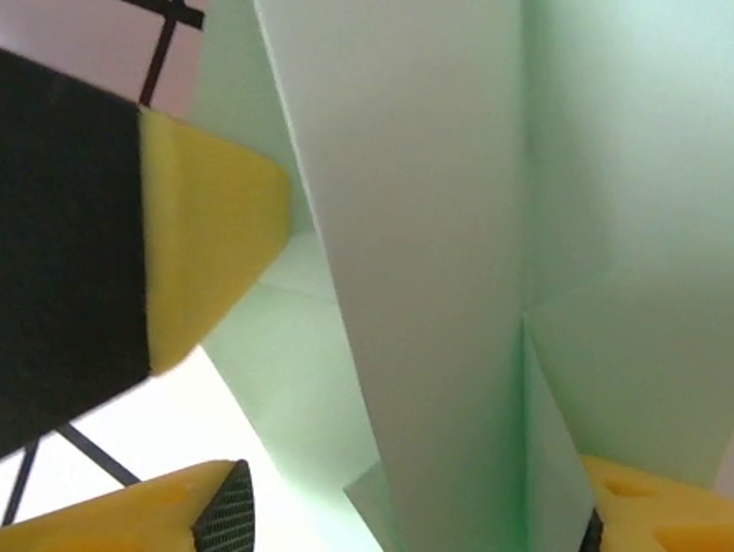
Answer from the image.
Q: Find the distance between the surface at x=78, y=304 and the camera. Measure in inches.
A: 2.9
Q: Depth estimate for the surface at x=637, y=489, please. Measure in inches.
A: 3.1
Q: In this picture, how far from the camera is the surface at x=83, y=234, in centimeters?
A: 7.2
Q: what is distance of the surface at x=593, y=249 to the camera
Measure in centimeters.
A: 9.7
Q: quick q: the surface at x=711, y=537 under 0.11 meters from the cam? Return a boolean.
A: true
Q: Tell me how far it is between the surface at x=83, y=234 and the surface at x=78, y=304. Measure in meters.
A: 0.008
